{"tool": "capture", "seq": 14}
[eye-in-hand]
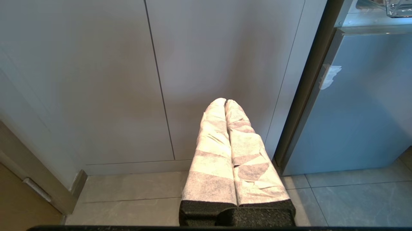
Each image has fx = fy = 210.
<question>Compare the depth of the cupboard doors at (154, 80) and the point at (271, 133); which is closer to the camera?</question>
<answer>Should be the cupboard doors at (154, 80).</answer>
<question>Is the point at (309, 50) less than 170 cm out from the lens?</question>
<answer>Yes.</answer>
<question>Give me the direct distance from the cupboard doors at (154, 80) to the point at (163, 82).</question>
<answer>Close to 3.1 cm.</answer>
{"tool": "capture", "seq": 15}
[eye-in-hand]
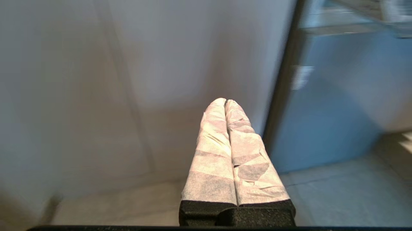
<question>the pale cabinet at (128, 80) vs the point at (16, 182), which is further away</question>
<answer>It's the point at (16, 182).</answer>
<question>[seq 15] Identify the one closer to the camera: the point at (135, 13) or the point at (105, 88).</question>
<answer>The point at (135, 13), it seems.</answer>
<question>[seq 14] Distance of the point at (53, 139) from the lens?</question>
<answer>Maybe 88.3 cm.</answer>
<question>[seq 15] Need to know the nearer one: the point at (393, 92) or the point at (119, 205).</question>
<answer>The point at (393, 92).</answer>
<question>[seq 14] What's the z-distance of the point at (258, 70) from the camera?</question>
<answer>About 76.5 cm.</answer>
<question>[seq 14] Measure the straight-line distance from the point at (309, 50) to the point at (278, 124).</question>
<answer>roughly 35.6 cm</answer>
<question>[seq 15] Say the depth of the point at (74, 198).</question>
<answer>Its depth is about 104.9 cm.</answer>
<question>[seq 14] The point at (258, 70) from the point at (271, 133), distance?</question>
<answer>Around 37.0 cm.</answer>
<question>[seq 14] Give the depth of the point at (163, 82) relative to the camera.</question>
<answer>I'd say 76.6 cm.</answer>
